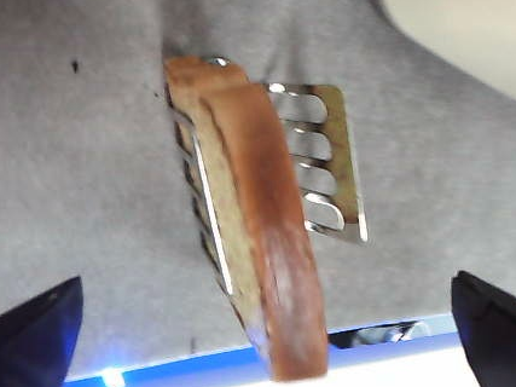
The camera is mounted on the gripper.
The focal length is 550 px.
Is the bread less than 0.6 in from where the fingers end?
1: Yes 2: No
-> 2
